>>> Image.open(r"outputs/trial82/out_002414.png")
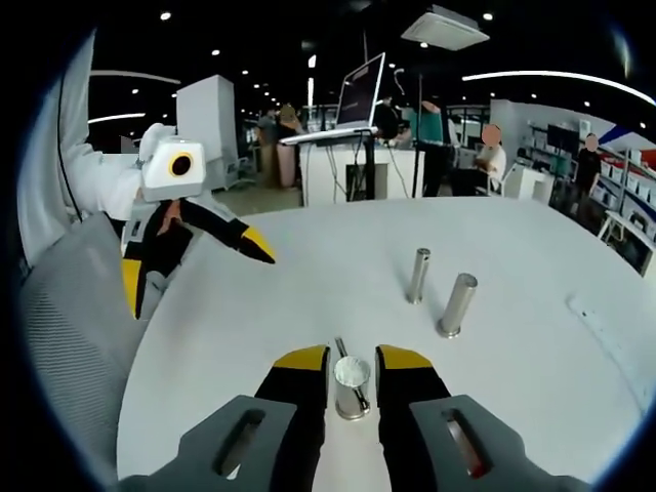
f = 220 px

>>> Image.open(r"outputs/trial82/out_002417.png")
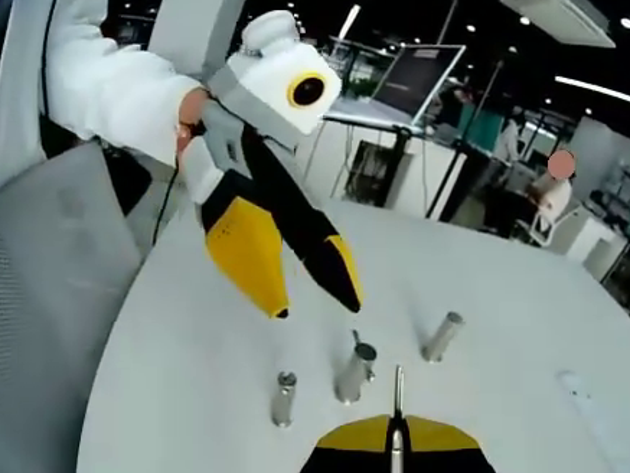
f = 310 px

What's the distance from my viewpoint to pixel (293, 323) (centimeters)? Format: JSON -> {"value_cm": 32}
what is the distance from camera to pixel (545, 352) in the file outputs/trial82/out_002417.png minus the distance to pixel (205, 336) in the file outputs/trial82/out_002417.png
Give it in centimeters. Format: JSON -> {"value_cm": 6}
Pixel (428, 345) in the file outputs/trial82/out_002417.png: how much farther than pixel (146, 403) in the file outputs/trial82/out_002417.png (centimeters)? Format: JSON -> {"value_cm": 10}
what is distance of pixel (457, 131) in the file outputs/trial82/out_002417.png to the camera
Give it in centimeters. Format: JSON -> {"value_cm": 173}
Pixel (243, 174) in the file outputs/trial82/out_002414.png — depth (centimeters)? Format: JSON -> {"value_cm": 430}
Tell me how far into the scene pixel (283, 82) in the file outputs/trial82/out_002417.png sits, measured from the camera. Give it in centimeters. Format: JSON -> {"value_cm": 17}
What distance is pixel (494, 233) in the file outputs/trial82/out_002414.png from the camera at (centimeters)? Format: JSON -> {"value_cm": 37}
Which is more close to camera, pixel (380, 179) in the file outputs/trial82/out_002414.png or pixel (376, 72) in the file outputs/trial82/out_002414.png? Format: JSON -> {"value": "pixel (376, 72) in the file outputs/trial82/out_002414.png"}
